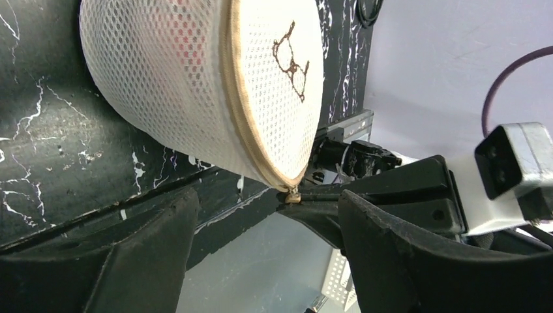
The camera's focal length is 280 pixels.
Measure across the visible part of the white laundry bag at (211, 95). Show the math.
Real size ≈ 17.8 cm
Endpoints: (103, 95), (321, 95)
Size in pixels = 321 - 103 = 218 px
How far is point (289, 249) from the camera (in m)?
0.584
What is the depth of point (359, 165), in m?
0.493
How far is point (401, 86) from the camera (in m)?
0.696
